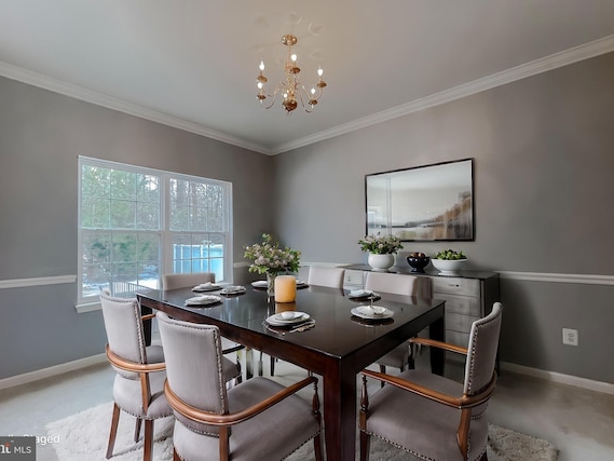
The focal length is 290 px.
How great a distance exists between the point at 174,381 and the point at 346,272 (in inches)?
98.3

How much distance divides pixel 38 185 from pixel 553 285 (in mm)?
4762

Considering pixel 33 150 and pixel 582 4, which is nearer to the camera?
pixel 582 4

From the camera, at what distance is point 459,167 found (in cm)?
305

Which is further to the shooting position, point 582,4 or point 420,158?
point 420,158

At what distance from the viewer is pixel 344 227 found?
402cm

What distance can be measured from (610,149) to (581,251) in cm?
84

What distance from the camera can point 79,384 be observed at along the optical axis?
8.36 ft

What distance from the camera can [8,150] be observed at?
2582 mm

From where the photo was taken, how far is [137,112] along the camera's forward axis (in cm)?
336

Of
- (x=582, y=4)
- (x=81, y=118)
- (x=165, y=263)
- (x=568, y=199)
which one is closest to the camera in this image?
(x=582, y=4)

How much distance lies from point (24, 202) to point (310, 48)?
9.41 feet

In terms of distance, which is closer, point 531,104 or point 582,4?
point 582,4

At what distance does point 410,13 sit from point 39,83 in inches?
130

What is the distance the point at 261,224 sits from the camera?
15.7ft

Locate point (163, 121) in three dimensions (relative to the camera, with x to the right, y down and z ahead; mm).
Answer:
(-1761, -1339, 3589)

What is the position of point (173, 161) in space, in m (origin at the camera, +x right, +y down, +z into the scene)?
(-1.70, -0.88, 3.71)

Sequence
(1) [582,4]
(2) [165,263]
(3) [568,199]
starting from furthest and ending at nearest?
(2) [165,263]
(3) [568,199]
(1) [582,4]

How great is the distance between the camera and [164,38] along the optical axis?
7.25 ft

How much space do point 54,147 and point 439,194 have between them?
392cm

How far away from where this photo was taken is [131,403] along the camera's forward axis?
1.53 metres

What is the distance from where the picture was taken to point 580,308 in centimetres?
247

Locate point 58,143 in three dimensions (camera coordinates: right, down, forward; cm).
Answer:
(-242, -85, 285)
